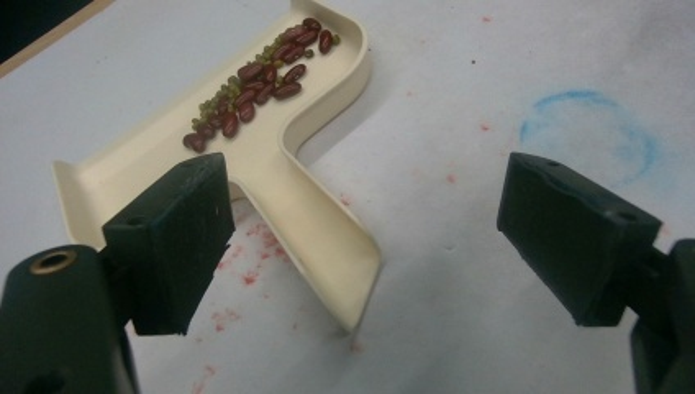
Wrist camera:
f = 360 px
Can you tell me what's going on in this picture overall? A cream-coloured tray with a narrow spout sits on a white surface, holding a pile of dark red beans and smaller green ones. The surface has scattered red marks and a faint blue ring drawn on it. Parts of a dark gripper show at the edges of the view.
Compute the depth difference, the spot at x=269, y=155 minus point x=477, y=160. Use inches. 1.3 inches
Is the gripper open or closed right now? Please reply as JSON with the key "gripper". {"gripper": "open"}
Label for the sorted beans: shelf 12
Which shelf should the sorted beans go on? The sorted beans should go on shelf 12.
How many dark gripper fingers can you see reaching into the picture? Two fingers.
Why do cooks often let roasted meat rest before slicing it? Resting lets the juices settle back through the meat, so less runs out when it's cut.
